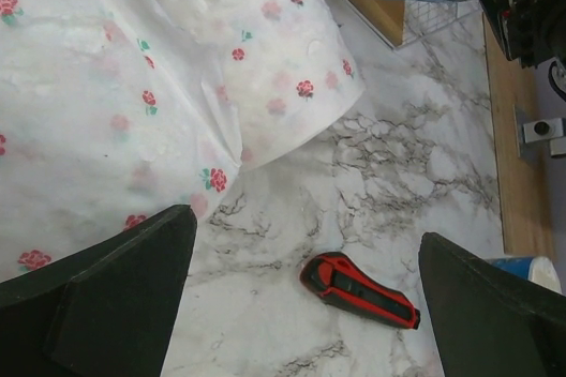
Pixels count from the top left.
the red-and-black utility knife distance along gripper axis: 0.079 m
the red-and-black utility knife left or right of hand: Right
